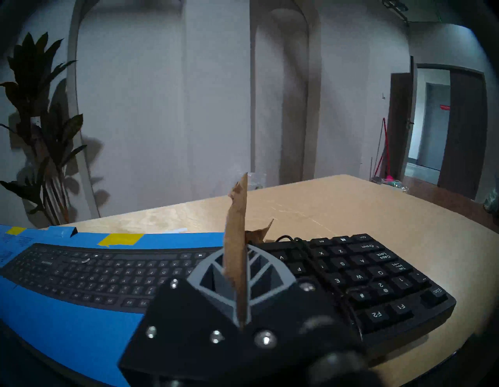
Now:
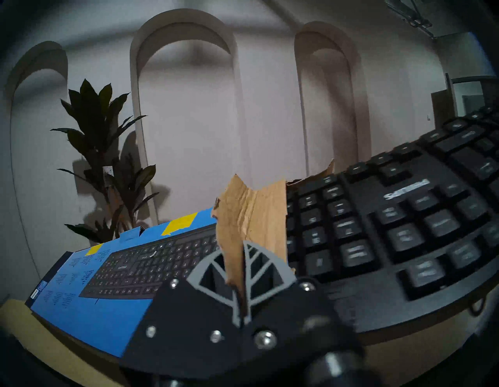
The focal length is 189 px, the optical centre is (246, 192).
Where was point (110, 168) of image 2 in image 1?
[38, 118]
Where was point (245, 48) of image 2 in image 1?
out of view
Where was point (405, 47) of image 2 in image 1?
[373, 25]
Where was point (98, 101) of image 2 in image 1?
[35, 50]
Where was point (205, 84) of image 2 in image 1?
[148, 30]
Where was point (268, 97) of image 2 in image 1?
[215, 49]
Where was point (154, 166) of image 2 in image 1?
[81, 116]
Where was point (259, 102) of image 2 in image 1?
[204, 52]
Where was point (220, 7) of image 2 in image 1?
out of view
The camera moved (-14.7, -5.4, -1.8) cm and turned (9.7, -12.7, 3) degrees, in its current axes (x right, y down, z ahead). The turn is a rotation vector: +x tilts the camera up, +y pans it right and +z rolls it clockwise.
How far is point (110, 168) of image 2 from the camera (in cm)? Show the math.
In image 1: (38, 118)
Lens distortion: too large to triangulate
Depth ≈ 109.7 cm
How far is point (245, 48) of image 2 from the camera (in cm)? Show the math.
In image 1: out of view, so can't triangulate
Depth ≈ 135.4 cm
